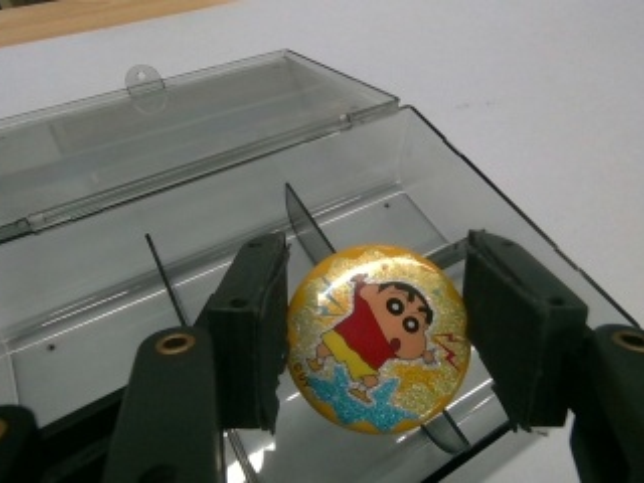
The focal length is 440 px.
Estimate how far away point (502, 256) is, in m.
0.09
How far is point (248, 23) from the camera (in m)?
0.31
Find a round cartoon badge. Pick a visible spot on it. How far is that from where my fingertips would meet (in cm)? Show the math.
Where the fingertips would meet: pixel (369, 270), depth ≈ 11.4 cm
Round cartoon badge: pixel (381, 349), depth ≈ 8.8 cm
Forward = object depth - fingertip depth = 8.8 - 11.4 = -2.6 cm
Right of the fingertips ≈ 0.0 cm
Down from the fingertips ≈ 1.4 cm
Distance = √(forward² + right² + down²) = √((-2.6)² + 0.0² + 1.4²) = 3.0 cm
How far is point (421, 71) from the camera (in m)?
0.28
